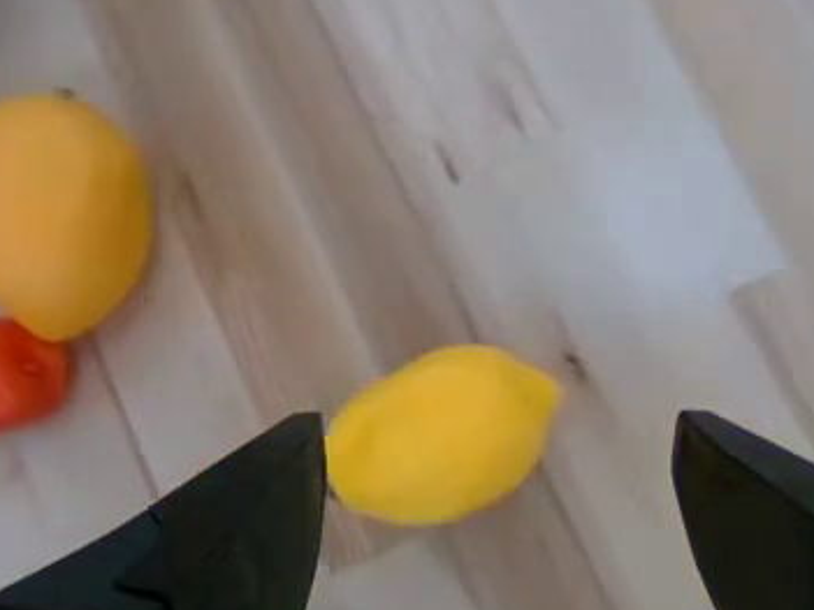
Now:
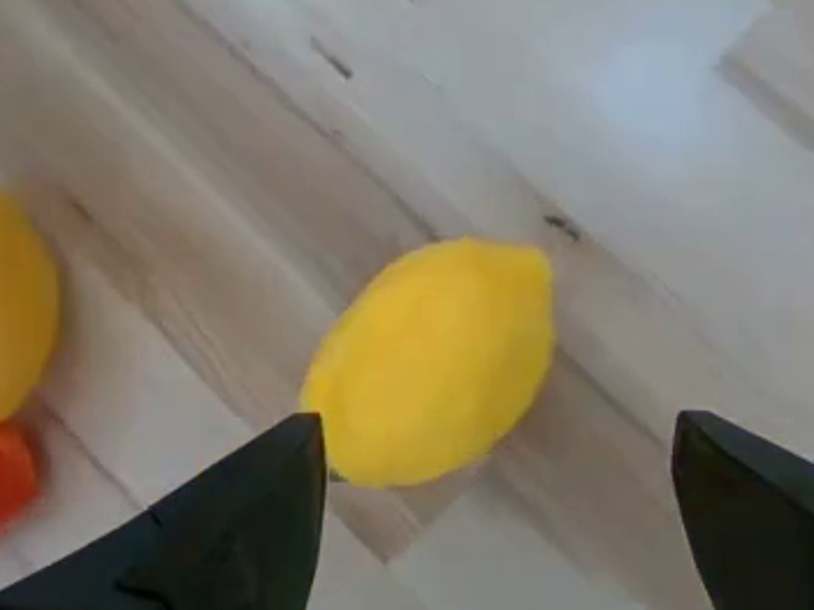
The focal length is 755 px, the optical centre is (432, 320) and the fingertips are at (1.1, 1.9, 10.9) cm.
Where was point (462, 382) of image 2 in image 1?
[466, 463]
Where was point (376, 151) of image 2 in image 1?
[453, 249]
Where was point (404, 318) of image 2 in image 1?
[435, 396]
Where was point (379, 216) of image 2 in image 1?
[435, 299]
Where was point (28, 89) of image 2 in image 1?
[187, 82]
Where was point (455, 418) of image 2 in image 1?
[450, 485]
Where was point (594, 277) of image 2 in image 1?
[584, 413]
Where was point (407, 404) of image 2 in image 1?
[418, 464]
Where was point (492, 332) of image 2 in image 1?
[497, 431]
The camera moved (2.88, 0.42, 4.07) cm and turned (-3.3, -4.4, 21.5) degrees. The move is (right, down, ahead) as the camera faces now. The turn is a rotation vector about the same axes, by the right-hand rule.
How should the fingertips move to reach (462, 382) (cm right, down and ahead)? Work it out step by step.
Same point in image 1: (466, 463)
Lens distortion: small
Corrected for the turn = (466, 463) rotated by (3.3, 4.4, -21.5) degrees = (565, 387)
Shift in x = 565 − 462 = 103 px
Pixels from centre = 565 − 432 = 133 px
Depth = (focal length × move right − pixels from centre × move ahead) ÷ shift = (755 × 2.88 − 133 × 4.07) ÷ 103 = (2174.4 − 541.31) ÷ 103 = 1633.09 ÷ 103 = 15.9 cm
Right of the camera = (x − centre x) × depth ÷ focal length = (462 − 432) × 15.9 ÷ 755 = 0.6 cm
Down from the camera = (y − centre y) × depth ÷ focal length = (382 − 320) × 15.9 ÷ 755 = 1.3 cm
From the fingertips = (right, down, depth) − fingertips = (0.6, 1.3, 15.9) − (1.1, 1.9, 10.9) = (-0.5, -0.6, 5.0) cm
If I closed now, would that point be between the fingertips? no
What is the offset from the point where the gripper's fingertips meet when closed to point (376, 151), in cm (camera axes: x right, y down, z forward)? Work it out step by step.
Same point in image 1: (453, 249)
Lens distortion: small
Corrected for the turn = (453, 249) rotated by (3.3, 4.4, -21.5) degrees = (474, 192)
Shift in x = 474 − 376 = 98 px
Pixels from centre = 474 − 432 = 42 px
Depth = (focal length × move right − pixels from centre × move ahead) ÷ shift = (755 × 2.88 − 42 × 4.07) ÷ 98 = (2174.4 − 170.94) ÷ 98 = 2003.46 ÷ 98 = 20.4 cm
Right of the camera = (x − centre x) × depth ÷ focal length = (376 − 432) × 20.4 ÷ 755 = -1.5 cm
Down from the camera = (y − centre y) × depth ÷ focal length = (151 − 320) × 20.4 ÷ 755 = -4.6 cm
From the fingertips = (right, down, depth) − fingertips = (-1.5, -4.6, 20.4) − (1.1, 1.9, 10.9) = (-2.6, -6.5, 9.5) cm
If I closed now, would that point be between the fingertips? no
